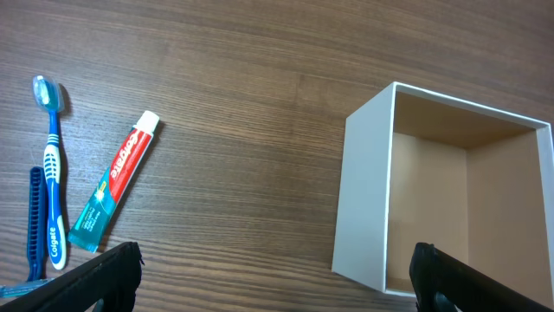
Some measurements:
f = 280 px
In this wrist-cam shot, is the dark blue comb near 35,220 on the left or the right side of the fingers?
Left
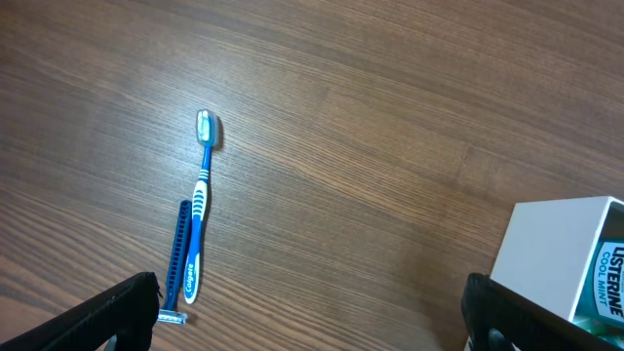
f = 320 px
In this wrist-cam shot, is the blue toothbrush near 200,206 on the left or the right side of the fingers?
Left
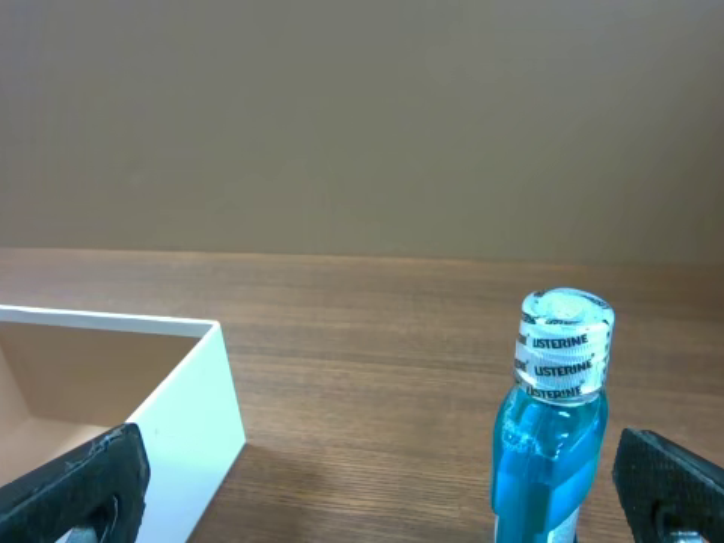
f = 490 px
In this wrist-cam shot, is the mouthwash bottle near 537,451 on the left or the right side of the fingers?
Right
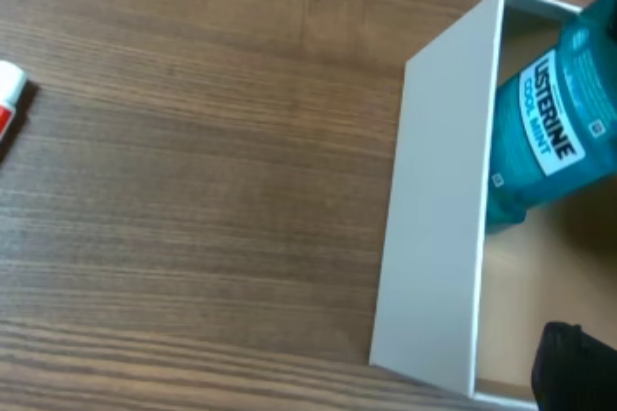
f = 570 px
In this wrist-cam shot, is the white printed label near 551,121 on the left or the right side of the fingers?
Right
